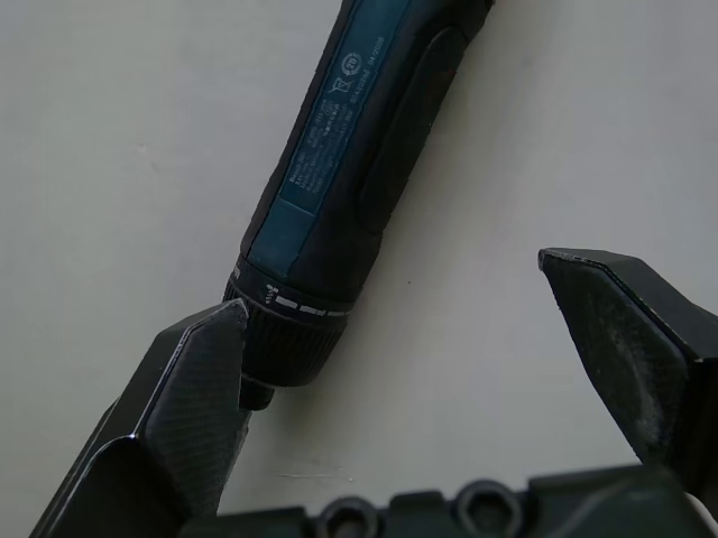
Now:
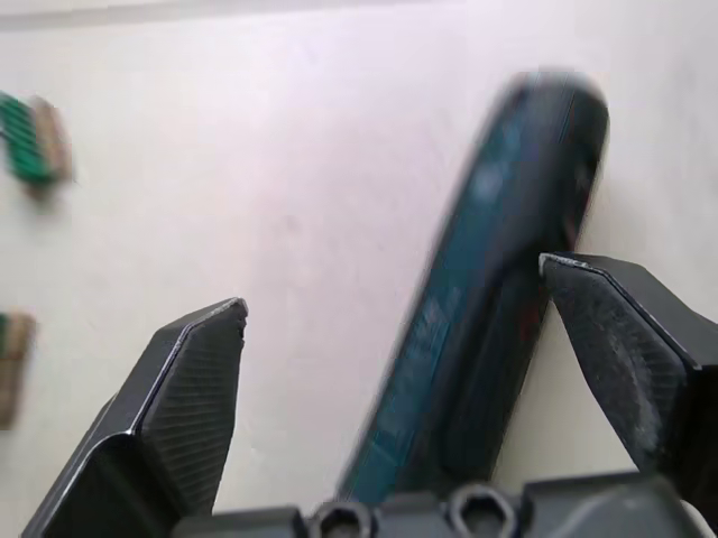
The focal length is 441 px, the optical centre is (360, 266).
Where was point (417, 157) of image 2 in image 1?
out of view
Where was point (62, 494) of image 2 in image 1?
on the gripper
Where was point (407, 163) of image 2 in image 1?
out of view
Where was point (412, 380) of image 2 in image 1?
moved
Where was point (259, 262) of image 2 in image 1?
out of view
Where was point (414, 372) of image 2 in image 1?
moved
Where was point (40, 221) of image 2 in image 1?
out of view
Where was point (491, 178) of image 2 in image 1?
out of view
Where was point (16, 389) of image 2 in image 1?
out of view
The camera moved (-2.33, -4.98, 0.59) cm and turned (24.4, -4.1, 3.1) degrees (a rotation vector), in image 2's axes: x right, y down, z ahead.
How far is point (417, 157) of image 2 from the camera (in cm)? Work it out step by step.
Match in image 1: out of view, so can't triangulate
Estimated depth ≈ 16.1 cm
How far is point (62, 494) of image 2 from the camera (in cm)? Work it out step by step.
Match in image 1: it moves with the camera, so can't triangulate
Estimated depth ≈ 5.3 cm
